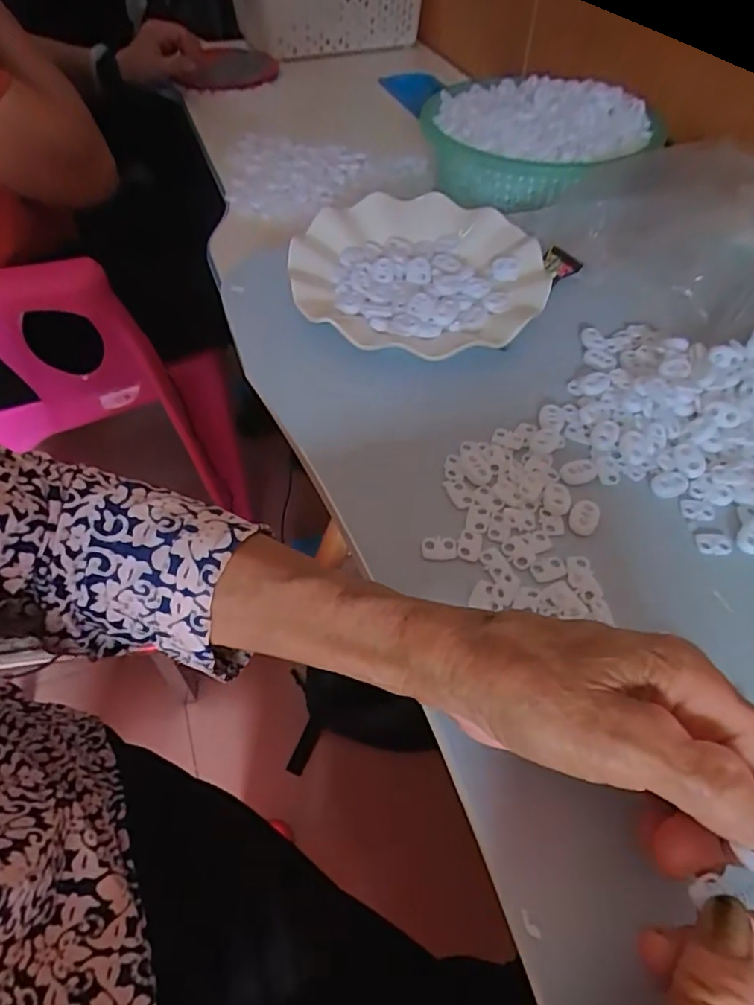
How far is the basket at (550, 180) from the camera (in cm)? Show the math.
Endpoints: (432, 154), (664, 127)
True span ~ 23.4 cm
Span in pixels = sqrt((664 - 432)**2 + (154 - 127)**2) = 234 px
Focal length ~ 600 px
Depth = focal length * true span / span in pixels = 600 * 23.4 / 234 = 60.0 cm
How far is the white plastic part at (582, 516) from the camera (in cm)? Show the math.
Endpoints: (584, 499), (584, 537)
True span ~ 2.1 cm
Span in pixels = 537 - 499 = 38 px
Depth = focal length * true span / span in pixels = 600 * 2.1 / 38 = 33.2 cm
